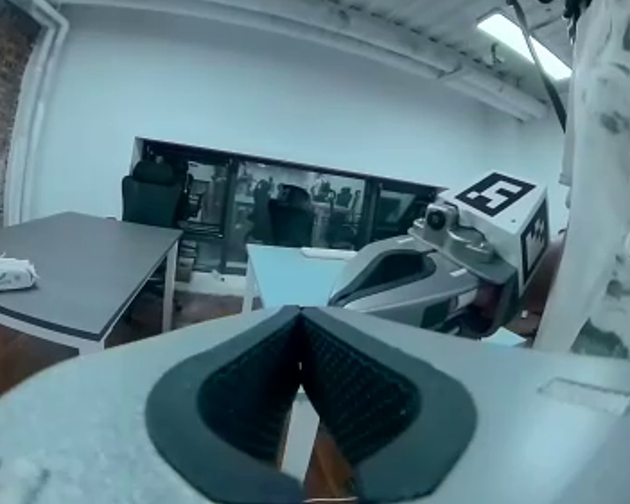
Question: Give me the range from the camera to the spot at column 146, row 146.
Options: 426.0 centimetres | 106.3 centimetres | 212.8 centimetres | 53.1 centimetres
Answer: 212.8 centimetres

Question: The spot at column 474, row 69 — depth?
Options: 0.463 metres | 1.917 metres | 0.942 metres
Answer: 1.917 metres

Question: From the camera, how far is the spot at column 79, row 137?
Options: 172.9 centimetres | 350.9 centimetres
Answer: 172.9 centimetres

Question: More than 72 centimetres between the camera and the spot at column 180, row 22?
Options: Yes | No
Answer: Yes

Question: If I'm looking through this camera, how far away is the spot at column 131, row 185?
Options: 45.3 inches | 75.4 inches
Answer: 75.4 inches

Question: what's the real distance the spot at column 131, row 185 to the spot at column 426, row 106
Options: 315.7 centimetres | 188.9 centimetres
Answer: 315.7 centimetres

